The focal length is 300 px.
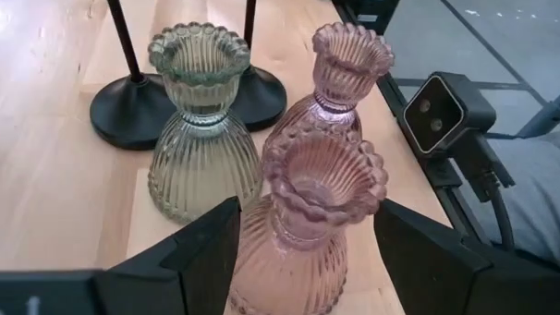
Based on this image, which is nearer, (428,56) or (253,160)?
(253,160)

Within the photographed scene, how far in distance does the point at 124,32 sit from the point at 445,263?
7.11 inches

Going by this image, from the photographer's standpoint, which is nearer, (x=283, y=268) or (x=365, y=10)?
(x=283, y=268)

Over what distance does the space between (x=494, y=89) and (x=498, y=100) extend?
0.359 ft

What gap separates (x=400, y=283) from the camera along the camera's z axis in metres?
0.087

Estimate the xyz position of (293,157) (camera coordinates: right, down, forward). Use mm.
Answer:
(4, 0, 100)

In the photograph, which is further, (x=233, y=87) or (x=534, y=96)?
(x=534, y=96)

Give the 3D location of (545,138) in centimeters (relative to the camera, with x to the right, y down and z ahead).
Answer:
(53.5, -3.9, 59.2)

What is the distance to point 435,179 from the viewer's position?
8.39 inches

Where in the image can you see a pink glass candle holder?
[302,234]

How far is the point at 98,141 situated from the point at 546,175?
27.10 inches

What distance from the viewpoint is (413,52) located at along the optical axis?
2.002m

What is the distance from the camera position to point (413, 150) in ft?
0.750

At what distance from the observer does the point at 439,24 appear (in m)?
2.334

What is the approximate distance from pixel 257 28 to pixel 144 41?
10.8 cm

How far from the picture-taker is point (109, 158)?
0.611 ft

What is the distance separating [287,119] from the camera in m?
0.180

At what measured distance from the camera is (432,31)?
2.239 m
